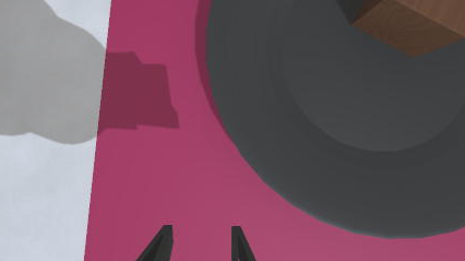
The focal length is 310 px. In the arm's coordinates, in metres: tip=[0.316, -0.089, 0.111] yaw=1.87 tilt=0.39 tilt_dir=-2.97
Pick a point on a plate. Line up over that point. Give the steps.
Plate: at (347, 86)
Spot straight below the gripper: (206, 195)
Gap right in the image ≈ 0.084 m
Gap up in the image ≈ 0.064 m
Image right, in the arm's axes = (cos(yaw), sin(yaw)) = (cos(1.87), sin(1.87)) = (-0.295, 0.956)
Image up, in the arm's axes = (-sin(yaw), cos(yaw)) = (-0.956, -0.295)
Move = gap right × image right + gap up × image up = 0.084 × (-0.295, 0.956) + 0.064 × (-0.956, -0.295) = (-0.086, 0.061) m
Target = tip + move = (0.316, -0.089) + (-0.086, 0.061) = (0.230, -0.028) m
Distance to move = √((-0.086)² + 0.061²) = 0.105 m
Already lined up (within 0.02 m)? 0.105 ≥ 0.02, so no
